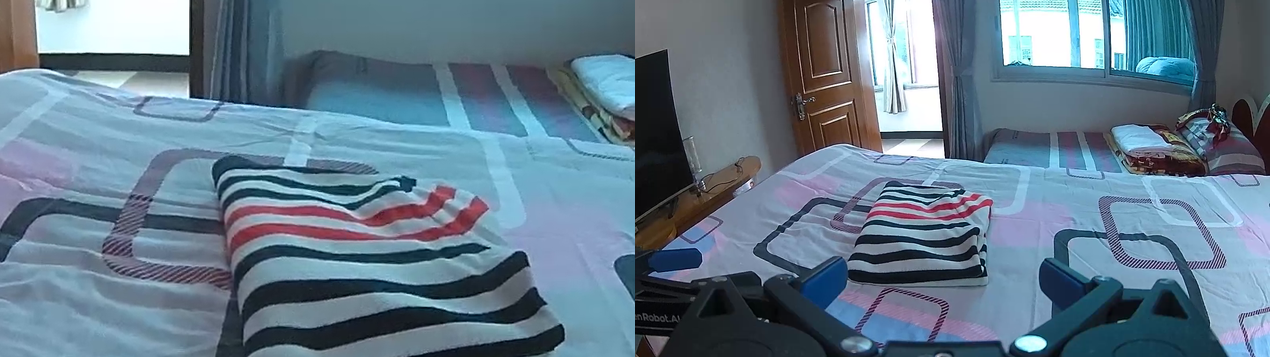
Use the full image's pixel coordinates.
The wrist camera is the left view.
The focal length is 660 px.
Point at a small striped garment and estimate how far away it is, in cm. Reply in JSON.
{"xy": [374, 279], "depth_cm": 47.8}
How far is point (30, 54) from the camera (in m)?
2.239
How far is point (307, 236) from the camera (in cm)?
51.2
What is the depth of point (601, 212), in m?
0.711
